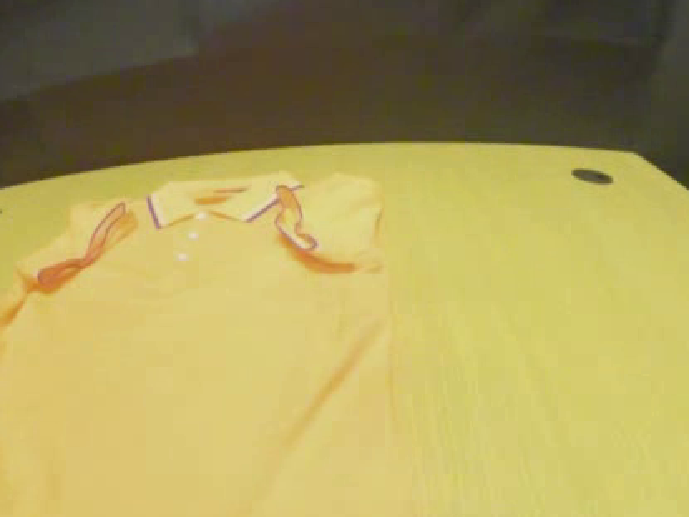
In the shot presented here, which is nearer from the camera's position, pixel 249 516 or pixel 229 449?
pixel 249 516

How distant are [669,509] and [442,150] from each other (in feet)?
1.975

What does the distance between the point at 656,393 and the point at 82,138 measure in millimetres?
816

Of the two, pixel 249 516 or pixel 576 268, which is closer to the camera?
pixel 249 516

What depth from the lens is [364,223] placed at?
0.497m

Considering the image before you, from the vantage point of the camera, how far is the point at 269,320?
36.7cm

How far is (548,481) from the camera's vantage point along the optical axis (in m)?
0.234

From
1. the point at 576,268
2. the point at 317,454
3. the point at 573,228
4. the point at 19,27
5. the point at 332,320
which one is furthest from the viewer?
the point at 19,27

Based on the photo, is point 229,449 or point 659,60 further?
point 659,60

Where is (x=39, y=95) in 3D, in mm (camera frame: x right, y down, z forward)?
(-462, -316, 698)

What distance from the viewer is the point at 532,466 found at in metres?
0.244

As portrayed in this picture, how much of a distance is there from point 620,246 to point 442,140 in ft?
1.198

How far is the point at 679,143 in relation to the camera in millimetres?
690

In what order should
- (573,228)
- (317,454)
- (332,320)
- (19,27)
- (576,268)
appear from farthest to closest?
1. (19,27)
2. (573,228)
3. (576,268)
4. (332,320)
5. (317,454)

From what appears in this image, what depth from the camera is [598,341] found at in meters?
0.335

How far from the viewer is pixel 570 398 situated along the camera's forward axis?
0.289m

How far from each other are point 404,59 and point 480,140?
0.574ft

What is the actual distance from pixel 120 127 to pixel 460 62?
0.498 metres

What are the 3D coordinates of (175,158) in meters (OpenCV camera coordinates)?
(-0.251, -0.180, 0.767)

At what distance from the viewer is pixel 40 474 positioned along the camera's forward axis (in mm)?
240

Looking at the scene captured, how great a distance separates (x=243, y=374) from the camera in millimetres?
316

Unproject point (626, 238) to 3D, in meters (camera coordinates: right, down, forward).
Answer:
(0.278, -0.035, 0.476)

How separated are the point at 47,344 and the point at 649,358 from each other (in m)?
0.434
